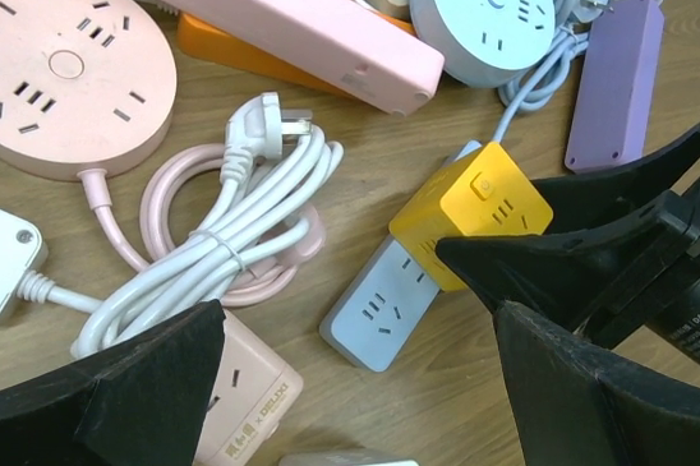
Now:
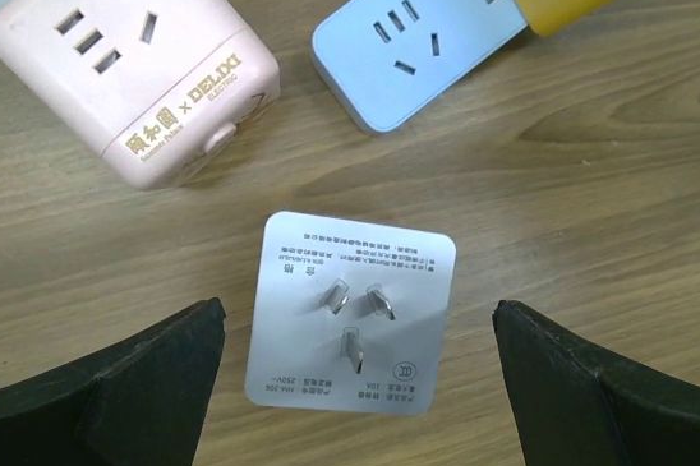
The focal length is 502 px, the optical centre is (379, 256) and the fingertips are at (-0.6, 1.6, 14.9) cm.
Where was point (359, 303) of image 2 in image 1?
out of view
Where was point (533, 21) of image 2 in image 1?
[443, 286]
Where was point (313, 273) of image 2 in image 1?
out of view
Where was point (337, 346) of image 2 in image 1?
out of view
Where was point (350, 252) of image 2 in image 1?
out of view
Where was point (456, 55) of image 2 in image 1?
[409, 316]
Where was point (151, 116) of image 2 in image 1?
[239, 431]
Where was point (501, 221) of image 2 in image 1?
[426, 428]
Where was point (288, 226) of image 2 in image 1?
out of view
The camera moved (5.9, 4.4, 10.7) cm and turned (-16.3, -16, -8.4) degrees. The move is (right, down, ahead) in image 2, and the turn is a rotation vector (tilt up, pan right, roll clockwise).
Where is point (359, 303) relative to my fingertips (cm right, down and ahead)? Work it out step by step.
In image 1: out of view, so can't triangulate
Estimated depth ≈ 15.1 cm
Right of the camera = (x - centre x) × depth / focal length = (359 - 379) × 15.1 / 502 = -0.6 cm
Down from the camera = (y - centre y) × depth / focal length = (303 - 256) × 15.1 / 502 = 1.4 cm
From the fingertips = (right, down, depth) - fingertips = (-0.6, 1.4, 15.1) - (-0.6, 1.6, 14.9) = (0.0, -0.2, 0.2) cm
If I closed now, would that point be between the fingertips? yes
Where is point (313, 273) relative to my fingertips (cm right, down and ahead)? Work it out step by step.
In image 1: out of view, so can't triangulate
Estimated depth ≈ 14.8 cm
Right of the camera = (x - centre x) × depth / focal length = (313 - 379) × 14.8 / 502 = -1.9 cm
Down from the camera = (y - centre y) × depth / focal length = (273 - 256) × 14.8 / 502 = 0.5 cm
From the fingertips = (right, down, depth) - fingertips = (-1.9, 0.5, 14.8) - (-0.6, 1.6, 14.9) = (-1.3, -1.1, -0.1) cm
If I closed now, would that point be between the fingertips? maybe
